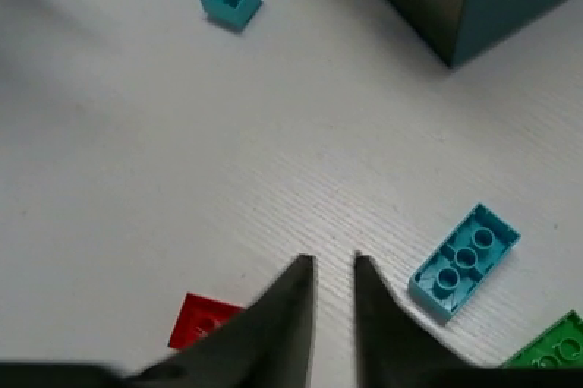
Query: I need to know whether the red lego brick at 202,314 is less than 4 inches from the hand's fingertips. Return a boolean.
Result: false
